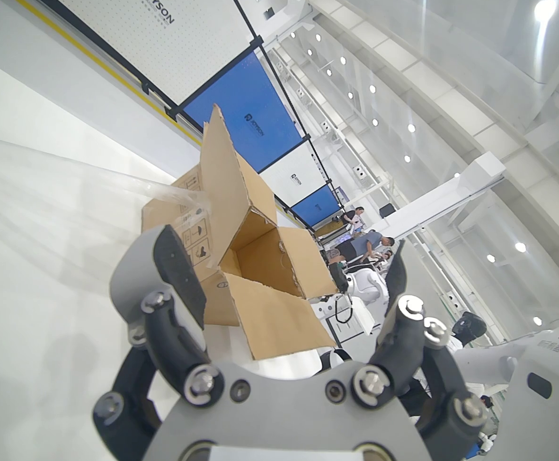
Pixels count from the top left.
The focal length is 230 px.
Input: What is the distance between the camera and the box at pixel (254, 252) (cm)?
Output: From the viewpoint of this photo, the box at pixel (254, 252) is 66.8 centimetres away.
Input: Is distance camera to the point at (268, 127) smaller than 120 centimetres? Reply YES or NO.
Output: NO
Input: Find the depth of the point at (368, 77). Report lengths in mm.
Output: Seen from the camera, the point at (368, 77) lies at a depth of 6225 millimetres.
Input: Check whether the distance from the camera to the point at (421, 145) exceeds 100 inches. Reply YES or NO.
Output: YES
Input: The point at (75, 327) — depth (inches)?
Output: The point at (75, 327) lies at roughly 10.5 inches from the camera.
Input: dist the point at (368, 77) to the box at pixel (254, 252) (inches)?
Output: A string stretched from the point at (368, 77) to the box at pixel (254, 252) would measure 297.5 inches.
